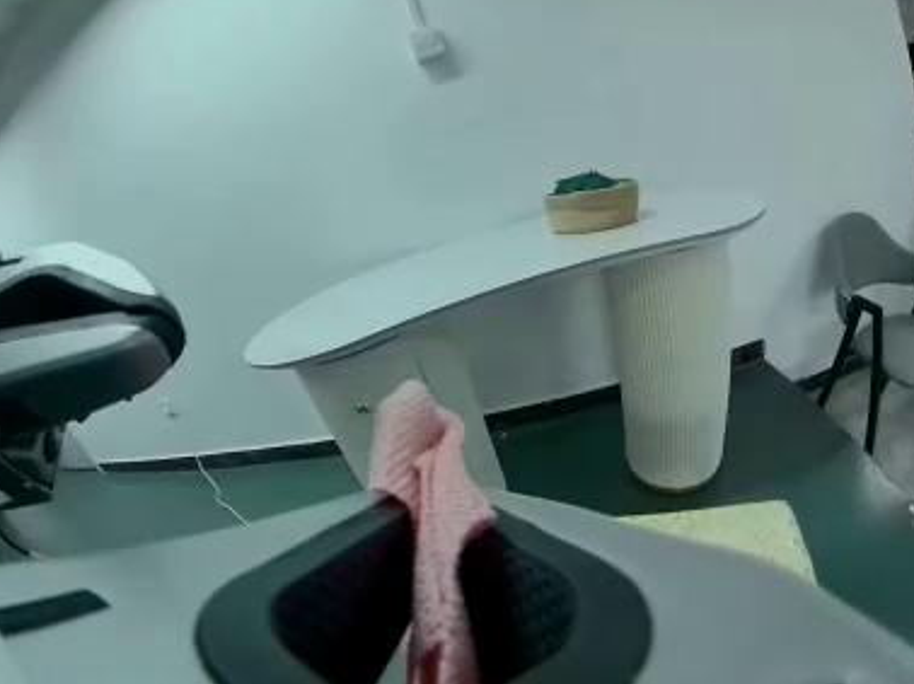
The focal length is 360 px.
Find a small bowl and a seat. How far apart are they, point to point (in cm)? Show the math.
Small bowl: pixel (593, 201), depth ≈ 70.2 cm
Seat: pixel (731, 532), depth ≈ 36.8 cm
Difference across the image ≈ 53.7 cm
Depth difference = 70.2 − 36.8 = 33.4 cm
Straight-line distance = √(difference across the image² + depth difference²) = √(53.7² + 33.4²) = 63.2 cm
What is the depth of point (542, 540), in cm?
6.3
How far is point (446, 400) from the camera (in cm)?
82.7
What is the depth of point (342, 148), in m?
1.090
